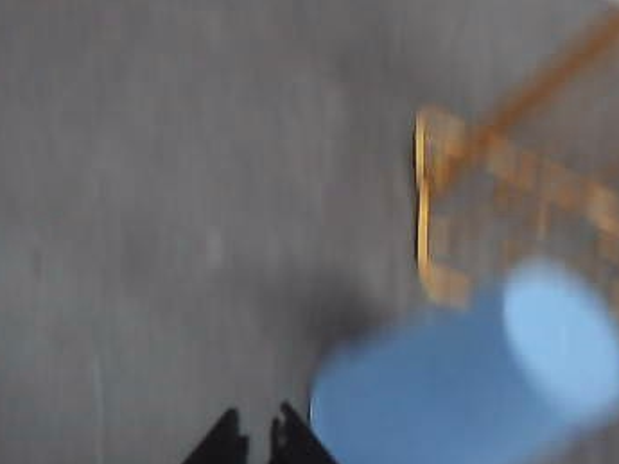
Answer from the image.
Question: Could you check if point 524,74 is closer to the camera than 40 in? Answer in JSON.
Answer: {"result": true}

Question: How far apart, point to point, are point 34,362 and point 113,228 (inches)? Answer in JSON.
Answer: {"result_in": 3.2}

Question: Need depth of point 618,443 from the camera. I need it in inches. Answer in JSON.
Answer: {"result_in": 18.5}

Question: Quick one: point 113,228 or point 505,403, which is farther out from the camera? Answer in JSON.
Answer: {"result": "point 113,228"}

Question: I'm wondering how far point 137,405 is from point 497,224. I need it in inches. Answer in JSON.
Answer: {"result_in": 11.3}

